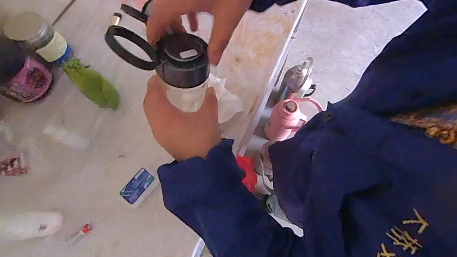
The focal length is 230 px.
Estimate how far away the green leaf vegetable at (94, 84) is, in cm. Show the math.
Opposite edges: (66, 61), (117, 108)
Actual size ≈ 15.4 cm
Size in the image = √((117 - 66)² + (108 - 61)²) = 69 px
Distance = focal length × actual size / size in the image = 230 × 15.4 / 69 = 51.3 cm
